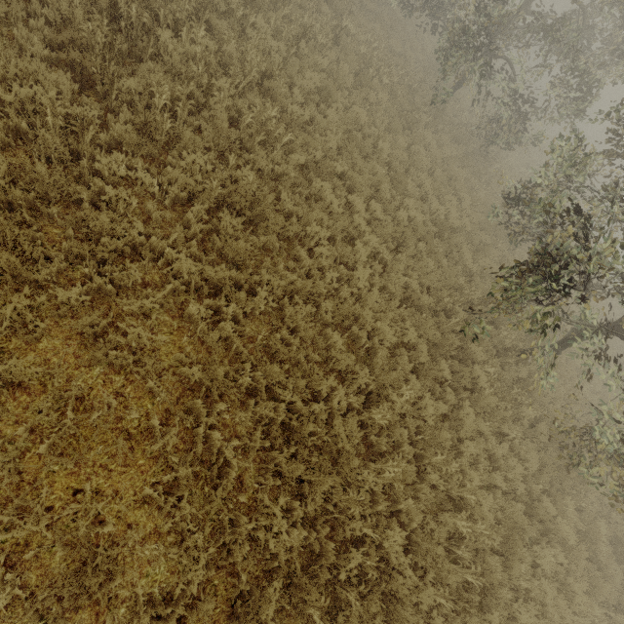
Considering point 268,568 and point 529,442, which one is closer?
point 268,568

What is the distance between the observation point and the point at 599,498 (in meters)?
10.1

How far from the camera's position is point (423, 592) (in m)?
5.20

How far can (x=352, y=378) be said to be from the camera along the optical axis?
263 inches

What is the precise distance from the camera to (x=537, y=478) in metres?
8.57

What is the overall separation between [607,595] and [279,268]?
12.2 meters

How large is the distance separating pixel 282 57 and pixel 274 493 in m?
11.7

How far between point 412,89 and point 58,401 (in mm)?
17379

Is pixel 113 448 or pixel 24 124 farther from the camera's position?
pixel 24 124

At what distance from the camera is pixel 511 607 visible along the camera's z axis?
21.2ft

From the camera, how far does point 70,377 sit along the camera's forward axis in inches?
161

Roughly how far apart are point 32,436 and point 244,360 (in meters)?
2.68

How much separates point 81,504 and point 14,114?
5459mm

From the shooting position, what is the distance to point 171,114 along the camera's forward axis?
20.6 ft

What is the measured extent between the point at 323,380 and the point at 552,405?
30.4 feet

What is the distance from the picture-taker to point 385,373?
663cm

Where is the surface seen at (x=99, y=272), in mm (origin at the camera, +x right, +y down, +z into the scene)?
(-3122, -581, 4594)

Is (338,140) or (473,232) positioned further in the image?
(473,232)

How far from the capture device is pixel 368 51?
41.8 feet

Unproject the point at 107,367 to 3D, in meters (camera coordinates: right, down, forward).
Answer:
(-2.85, 0.77, 4.36)

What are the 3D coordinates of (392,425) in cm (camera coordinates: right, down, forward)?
(170, 240, 659)

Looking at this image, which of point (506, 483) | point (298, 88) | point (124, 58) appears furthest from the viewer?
point (298, 88)

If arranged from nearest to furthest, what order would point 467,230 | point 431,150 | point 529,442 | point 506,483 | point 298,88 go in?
point 506,483
point 529,442
point 298,88
point 467,230
point 431,150
